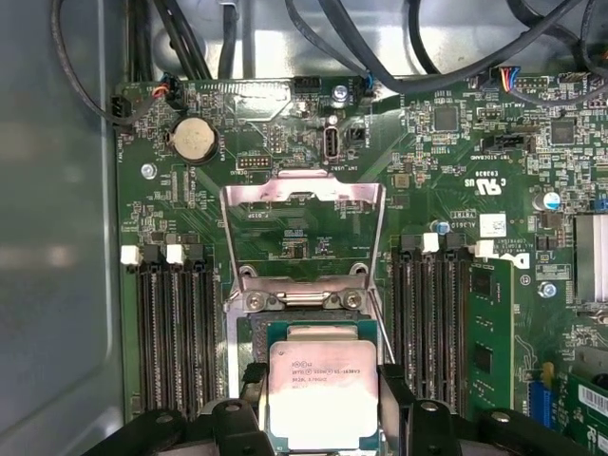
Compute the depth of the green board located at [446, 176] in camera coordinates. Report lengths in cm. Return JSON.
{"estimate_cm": 18.5}
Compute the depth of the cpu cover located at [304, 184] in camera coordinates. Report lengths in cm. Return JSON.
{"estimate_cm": 17.9}
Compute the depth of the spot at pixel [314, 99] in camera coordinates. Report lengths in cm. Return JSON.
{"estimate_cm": 18.4}
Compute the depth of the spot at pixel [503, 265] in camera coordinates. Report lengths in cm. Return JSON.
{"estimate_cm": 15.4}
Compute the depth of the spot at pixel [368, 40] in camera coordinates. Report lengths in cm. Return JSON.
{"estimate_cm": 19.7}
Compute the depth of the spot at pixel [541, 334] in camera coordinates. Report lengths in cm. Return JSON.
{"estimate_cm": 18.5}
